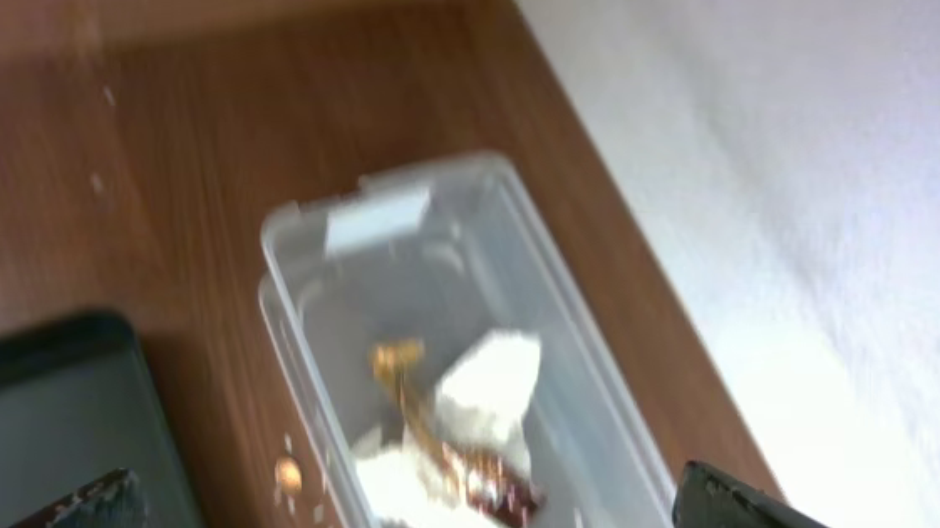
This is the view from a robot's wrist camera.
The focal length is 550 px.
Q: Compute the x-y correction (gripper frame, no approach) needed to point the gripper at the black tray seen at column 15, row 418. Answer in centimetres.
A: Shift 26.5 centimetres to the left and 15.3 centimetres down.
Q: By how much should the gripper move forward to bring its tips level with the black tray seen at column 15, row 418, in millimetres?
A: It's 214 millimetres.
